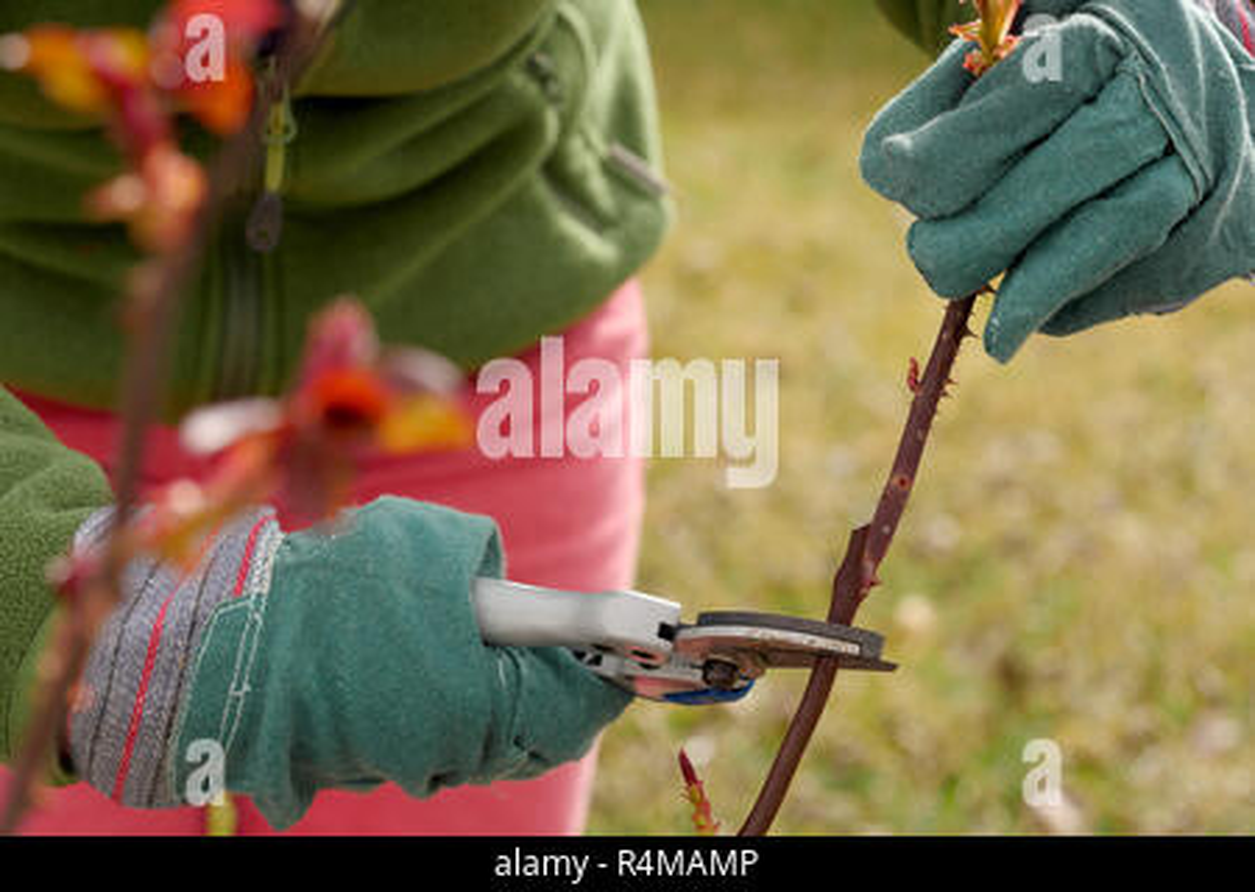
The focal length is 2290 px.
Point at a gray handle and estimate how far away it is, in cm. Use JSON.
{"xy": [575, 620], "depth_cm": 77.2}
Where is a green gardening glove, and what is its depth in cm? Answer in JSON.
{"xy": [322, 667], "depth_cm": 77.0}
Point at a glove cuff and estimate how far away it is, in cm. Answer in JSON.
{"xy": [157, 656], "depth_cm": 76.6}
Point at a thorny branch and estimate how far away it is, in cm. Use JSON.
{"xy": [863, 558], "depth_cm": 74.2}
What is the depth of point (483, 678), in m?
0.773
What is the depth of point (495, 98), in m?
1.020
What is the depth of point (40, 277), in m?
0.980
